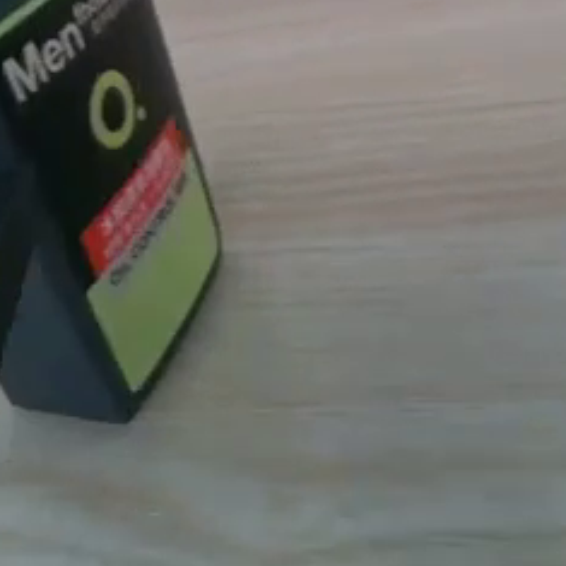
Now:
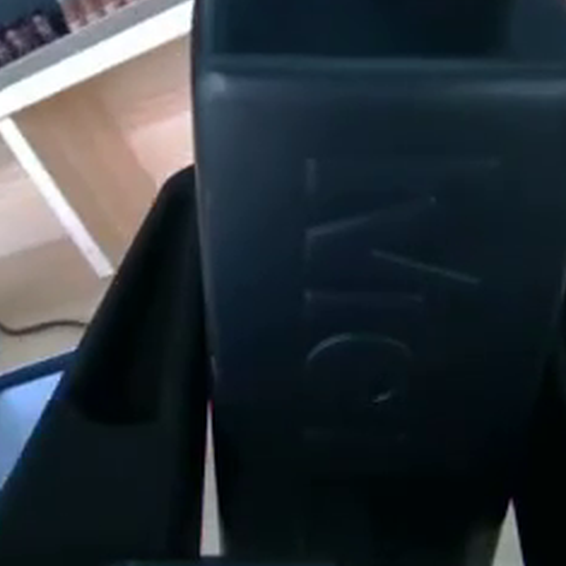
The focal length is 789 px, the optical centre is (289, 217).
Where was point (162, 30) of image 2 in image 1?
out of view
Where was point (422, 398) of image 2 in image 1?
moved
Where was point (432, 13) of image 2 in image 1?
on the gripper
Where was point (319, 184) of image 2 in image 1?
moved
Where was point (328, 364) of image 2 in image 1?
moved
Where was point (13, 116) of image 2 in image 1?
out of view
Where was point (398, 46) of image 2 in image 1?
on the gripper
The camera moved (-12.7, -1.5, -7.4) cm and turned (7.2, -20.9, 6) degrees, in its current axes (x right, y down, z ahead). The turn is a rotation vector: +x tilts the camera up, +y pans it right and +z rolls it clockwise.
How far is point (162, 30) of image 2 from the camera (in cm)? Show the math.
In image 1: out of view, so can't triangulate
Depth ≈ 52.6 cm
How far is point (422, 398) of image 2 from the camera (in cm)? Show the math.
In image 1: it moved, so can't triangulate
Depth ≈ 8.0 cm
